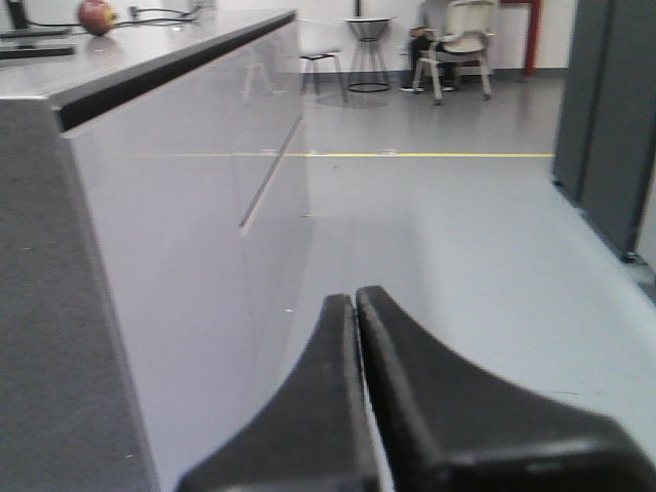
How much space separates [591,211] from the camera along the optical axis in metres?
2.232

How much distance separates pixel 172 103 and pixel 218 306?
16.03 inches

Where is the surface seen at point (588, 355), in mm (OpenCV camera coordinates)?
(782, 373, 1471)

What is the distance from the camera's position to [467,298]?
175.1 centimetres

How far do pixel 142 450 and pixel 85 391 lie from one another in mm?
111

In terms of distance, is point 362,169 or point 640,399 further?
point 362,169

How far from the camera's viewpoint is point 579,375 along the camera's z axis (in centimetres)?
139.5

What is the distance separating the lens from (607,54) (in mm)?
2084

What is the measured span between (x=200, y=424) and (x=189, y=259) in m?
0.294

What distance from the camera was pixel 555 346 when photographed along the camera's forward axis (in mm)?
1505

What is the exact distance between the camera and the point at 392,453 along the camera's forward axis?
0.077 m

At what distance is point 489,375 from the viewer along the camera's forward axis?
73 millimetres

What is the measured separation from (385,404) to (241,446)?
35 mm

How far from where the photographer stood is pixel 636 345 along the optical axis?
4.908 ft

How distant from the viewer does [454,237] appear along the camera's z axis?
2174 millimetres

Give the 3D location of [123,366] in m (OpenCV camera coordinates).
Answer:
(-0.223, 0.163, 0.590)

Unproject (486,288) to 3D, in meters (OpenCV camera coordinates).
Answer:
(0.601, 0.224, 1.802)

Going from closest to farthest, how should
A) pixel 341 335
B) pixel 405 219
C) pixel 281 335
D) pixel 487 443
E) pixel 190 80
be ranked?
pixel 487 443, pixel 341 335, pixel 190 80, pixel 281 335, pixel 405 219

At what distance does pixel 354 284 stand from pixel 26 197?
4.695ft

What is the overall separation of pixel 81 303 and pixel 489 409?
0.564 m

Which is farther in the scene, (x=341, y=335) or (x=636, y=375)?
(x=636, y=375)

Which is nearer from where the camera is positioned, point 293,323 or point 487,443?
point 487,443

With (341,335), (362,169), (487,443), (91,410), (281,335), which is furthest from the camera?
(362,169)
